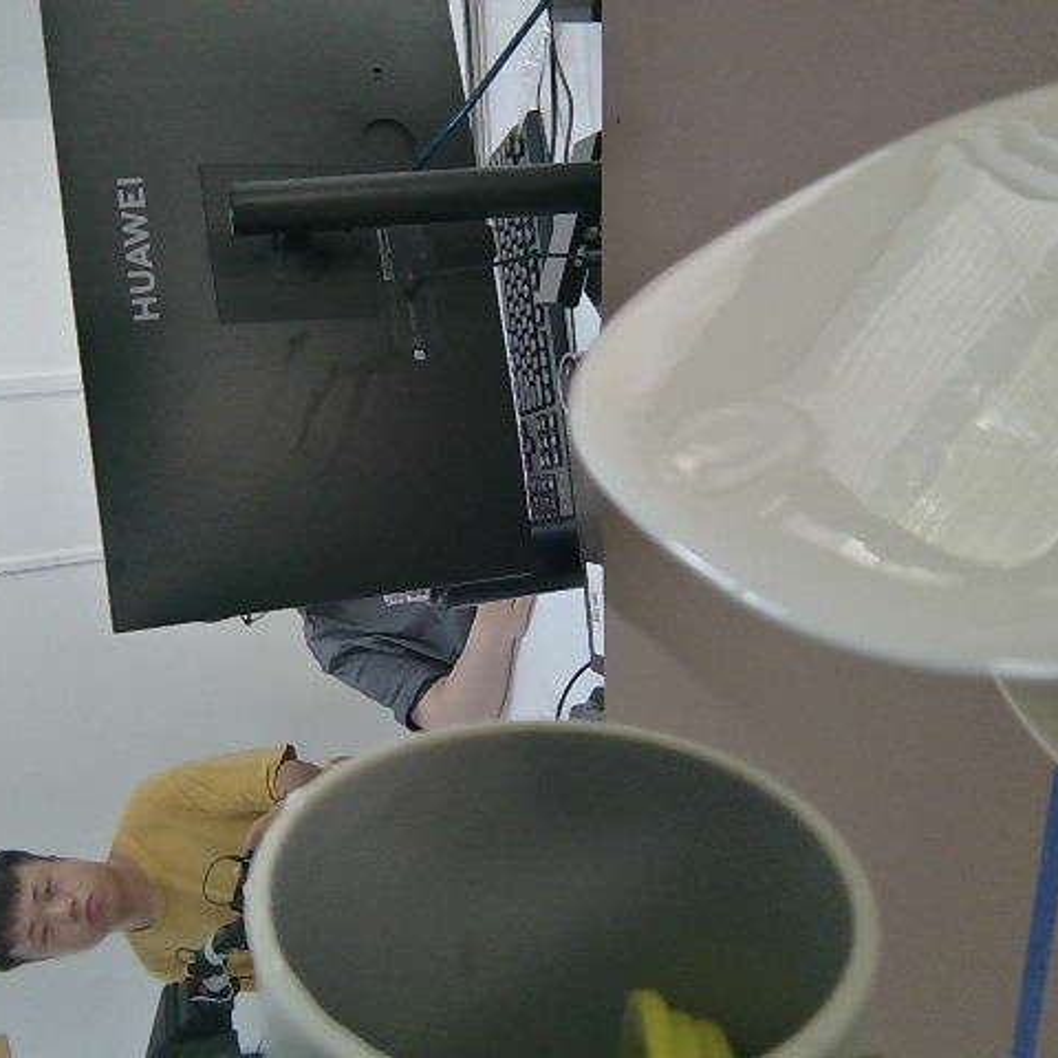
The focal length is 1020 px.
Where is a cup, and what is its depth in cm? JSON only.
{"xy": [472, 891], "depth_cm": 17.3}
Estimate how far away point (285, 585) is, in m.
0.74
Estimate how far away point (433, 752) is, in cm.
17.0
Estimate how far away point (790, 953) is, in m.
0.15
